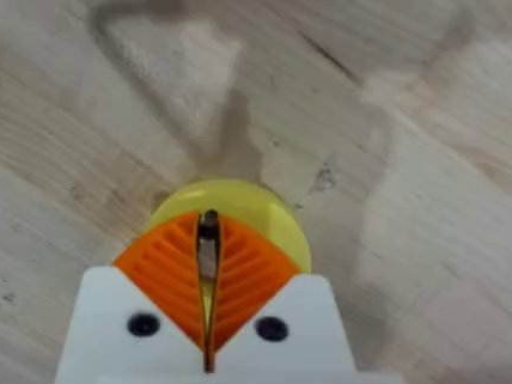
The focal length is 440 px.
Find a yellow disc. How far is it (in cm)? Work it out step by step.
Location: (243, 201)
Edges: (169, 197), (304, 235)
Apparent size = √((304 - 169)² + (235 - 197)²) = 140 px
Real size ≈ 7.0 cm
Depth = focal length · real size / apparent size = 440 · 7.0 / 140 = 22.0 cm
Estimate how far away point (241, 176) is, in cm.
22.6
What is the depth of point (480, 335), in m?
0.25
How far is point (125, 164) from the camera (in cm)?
22.8
